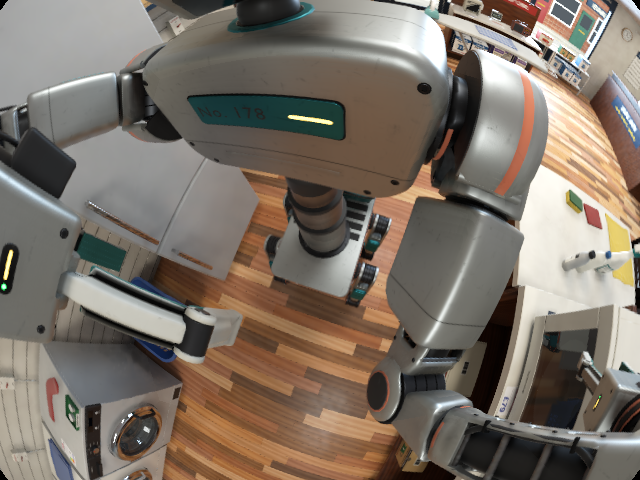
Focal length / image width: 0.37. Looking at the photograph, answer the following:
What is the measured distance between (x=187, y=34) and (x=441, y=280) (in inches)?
17.27

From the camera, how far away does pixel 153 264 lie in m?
1.482

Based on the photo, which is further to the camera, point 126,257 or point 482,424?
point 126,257

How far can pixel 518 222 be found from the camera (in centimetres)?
59.0

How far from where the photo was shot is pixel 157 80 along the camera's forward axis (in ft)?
0.688

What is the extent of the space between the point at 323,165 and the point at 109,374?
1543mm

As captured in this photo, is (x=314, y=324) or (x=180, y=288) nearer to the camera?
(x=314, y=324)

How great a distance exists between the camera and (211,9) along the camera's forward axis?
5.04 inches

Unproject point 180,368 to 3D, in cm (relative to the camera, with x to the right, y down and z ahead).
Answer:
(-96.2, 88.7, 127.3)

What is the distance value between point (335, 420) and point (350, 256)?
103.2 centimetres

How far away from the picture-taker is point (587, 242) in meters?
0.519

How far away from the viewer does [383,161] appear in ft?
0.866

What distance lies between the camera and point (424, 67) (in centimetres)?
13.8

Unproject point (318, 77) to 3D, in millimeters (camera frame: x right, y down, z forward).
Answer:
(-1, -144, 177)

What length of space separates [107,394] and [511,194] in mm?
1544

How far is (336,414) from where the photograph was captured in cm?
112.7

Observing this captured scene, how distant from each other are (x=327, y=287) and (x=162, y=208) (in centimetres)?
70.3

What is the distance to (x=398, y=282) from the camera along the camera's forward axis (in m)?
0.303

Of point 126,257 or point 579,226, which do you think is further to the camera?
point 126,257

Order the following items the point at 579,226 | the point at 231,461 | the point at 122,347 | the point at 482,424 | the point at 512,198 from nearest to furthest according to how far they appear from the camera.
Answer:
the point at 482,424 → the point at 512,198 → the point at 579,226 → the point at 231,461 → the point at 122,347

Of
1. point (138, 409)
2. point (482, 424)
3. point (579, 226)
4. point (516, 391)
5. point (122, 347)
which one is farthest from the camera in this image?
point (122, 347)

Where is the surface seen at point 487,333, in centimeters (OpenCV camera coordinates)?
(96.9, 54.1, 106.0)

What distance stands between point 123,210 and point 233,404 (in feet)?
4.217
